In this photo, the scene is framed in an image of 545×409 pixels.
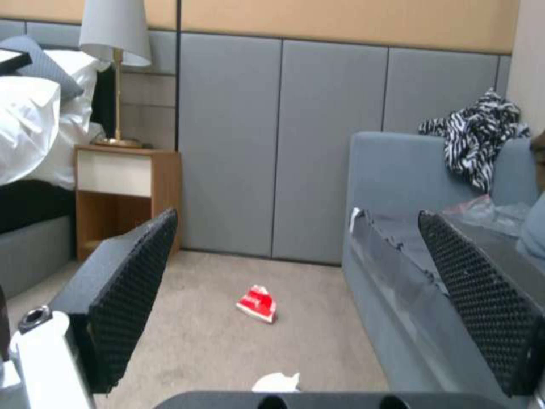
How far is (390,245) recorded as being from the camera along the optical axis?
2.333 feet

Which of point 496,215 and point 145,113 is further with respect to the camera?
point 145,113

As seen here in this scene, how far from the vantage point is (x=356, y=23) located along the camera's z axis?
1.30 metres

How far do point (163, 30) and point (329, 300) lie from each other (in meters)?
1.22

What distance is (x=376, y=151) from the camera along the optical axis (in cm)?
126.7

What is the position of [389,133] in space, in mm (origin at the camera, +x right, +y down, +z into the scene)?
(559, -257, 1357)

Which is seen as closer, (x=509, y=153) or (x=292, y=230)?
(x=509, y=153)

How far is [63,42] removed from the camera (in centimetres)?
138.1

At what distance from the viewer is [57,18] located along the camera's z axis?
1373mm

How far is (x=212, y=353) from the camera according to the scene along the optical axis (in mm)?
758

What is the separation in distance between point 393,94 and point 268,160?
0.65m

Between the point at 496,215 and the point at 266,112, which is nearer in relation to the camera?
the point at 496,215

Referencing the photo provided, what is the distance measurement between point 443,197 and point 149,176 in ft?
4.18

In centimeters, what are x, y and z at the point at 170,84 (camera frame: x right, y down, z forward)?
(-51.8, -44.2, 137.9)

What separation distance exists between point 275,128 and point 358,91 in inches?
16.61

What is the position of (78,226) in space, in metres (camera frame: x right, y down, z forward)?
(-0.848, 0.076, 1.193)

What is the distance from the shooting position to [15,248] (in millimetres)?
948

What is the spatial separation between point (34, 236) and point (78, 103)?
0.46 m

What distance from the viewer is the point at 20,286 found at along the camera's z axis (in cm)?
97.2

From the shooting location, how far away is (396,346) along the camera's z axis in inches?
26.67

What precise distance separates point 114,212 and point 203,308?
750 millimetres
